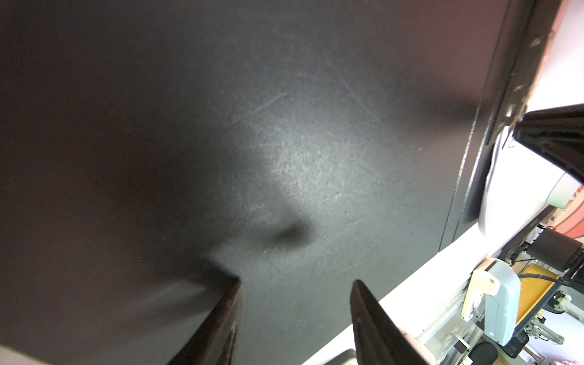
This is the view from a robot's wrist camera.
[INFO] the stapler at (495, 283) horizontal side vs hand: Right.
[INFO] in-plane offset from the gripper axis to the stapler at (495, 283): Right by 324mm / down by 194mm.
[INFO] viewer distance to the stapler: 322mm.
